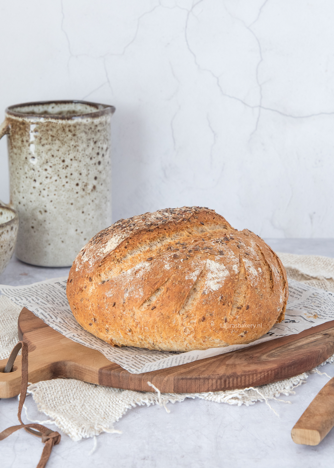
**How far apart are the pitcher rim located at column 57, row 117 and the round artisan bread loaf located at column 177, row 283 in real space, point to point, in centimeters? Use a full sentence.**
The 3D distance between the pitcher rim located at column 57, row 117 and the round artisan bread loaf located at column 177, row 283 comes to 32.5 centimeters.

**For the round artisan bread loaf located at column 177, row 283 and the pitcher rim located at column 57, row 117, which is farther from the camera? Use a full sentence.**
For the round artisan bread loaf located at column 177, row 283 versus the pitcher rim located at column 57, row 117, the deeper object is the pitcher rim.

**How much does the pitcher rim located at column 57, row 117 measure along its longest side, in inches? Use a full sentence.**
In real life, the pitcher rim located at column 57, row 117 is about 5.4 inches long.

